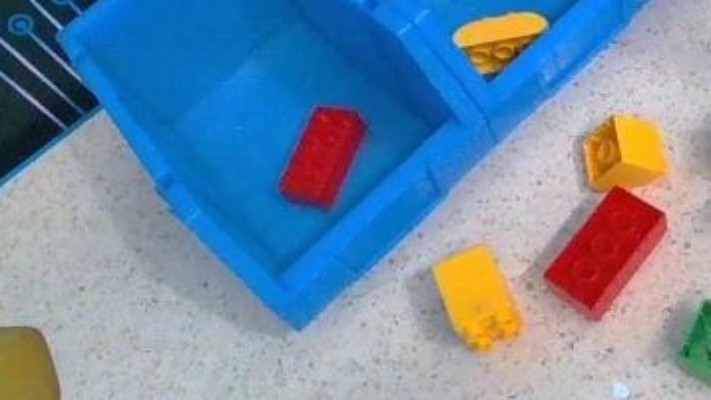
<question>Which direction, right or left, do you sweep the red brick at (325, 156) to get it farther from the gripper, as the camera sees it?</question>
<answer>left</answer>
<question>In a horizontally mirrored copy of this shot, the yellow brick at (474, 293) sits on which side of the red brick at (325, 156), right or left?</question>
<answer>left</answer>
